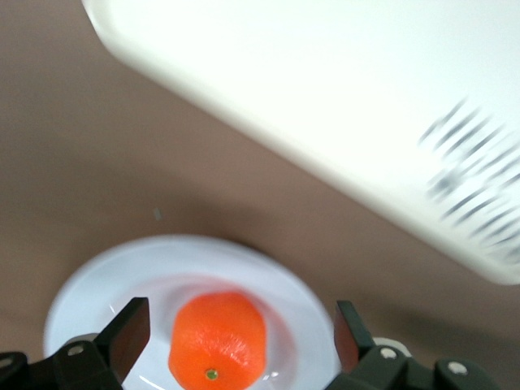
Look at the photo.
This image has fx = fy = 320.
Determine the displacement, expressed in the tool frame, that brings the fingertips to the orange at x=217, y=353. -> left 0.018 metres, down 0.037 metres, forward 0.029 metres
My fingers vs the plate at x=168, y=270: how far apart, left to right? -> left 0.061 metres
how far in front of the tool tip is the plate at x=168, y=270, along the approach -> 0.073 metres
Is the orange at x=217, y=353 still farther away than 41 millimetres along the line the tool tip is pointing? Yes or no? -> no
